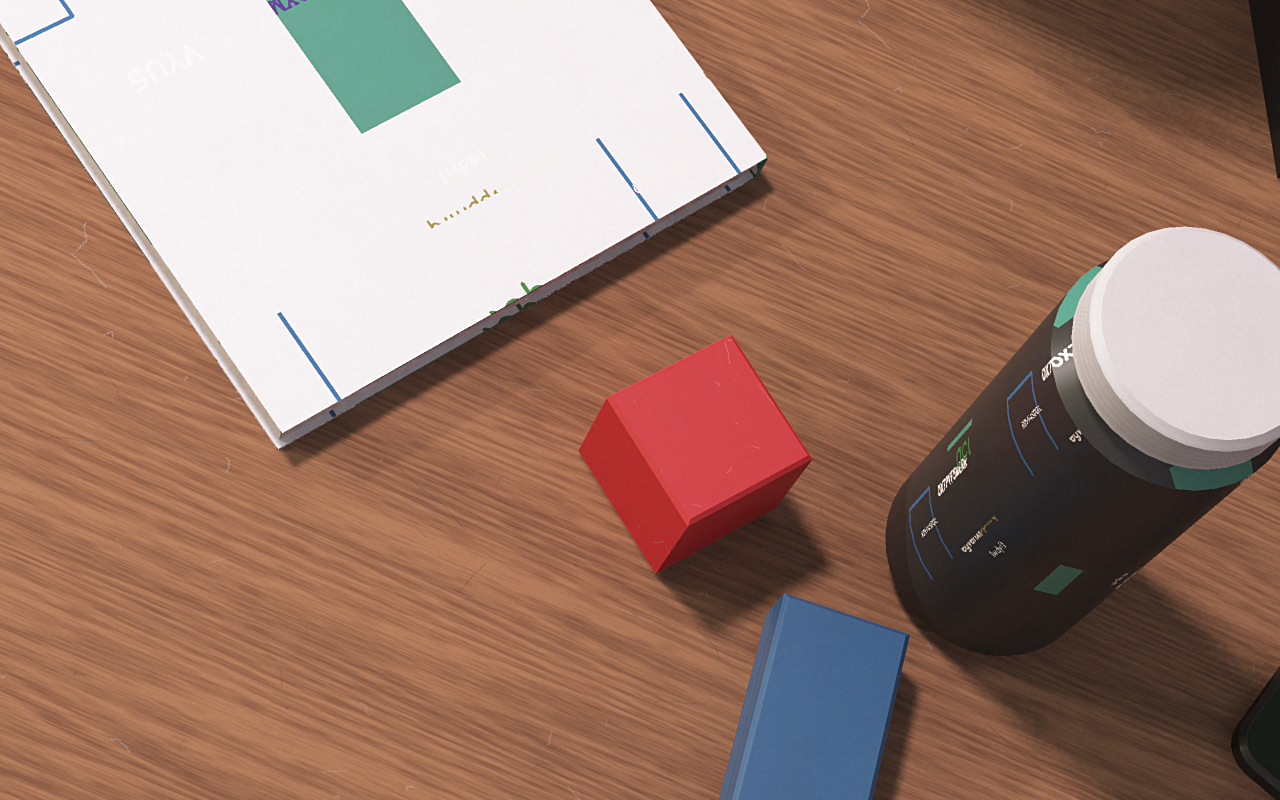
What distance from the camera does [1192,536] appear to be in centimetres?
75.5

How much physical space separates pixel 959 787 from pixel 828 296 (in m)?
0.144

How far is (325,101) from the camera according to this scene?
73.5 cm

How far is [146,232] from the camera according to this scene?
2.324 ft

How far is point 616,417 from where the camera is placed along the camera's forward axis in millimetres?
690

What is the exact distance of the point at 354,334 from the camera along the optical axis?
2.329ft

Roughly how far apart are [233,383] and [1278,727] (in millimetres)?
297

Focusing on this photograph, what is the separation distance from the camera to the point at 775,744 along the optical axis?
26.84 inches

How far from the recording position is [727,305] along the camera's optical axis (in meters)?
0.752

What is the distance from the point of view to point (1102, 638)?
0.737m

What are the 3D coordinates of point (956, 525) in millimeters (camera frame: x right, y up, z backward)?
(80, -32, -678)

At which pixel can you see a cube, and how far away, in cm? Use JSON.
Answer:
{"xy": [693, 453], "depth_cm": 68.8}

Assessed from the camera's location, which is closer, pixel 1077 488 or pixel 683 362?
pixel 1077 488

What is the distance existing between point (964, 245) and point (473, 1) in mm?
158

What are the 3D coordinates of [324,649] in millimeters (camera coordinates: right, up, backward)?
(-81, -64, -688)

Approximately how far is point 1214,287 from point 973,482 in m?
0.087

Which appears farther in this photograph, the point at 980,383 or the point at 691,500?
the point at 980,383

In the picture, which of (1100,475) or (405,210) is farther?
(405,210)
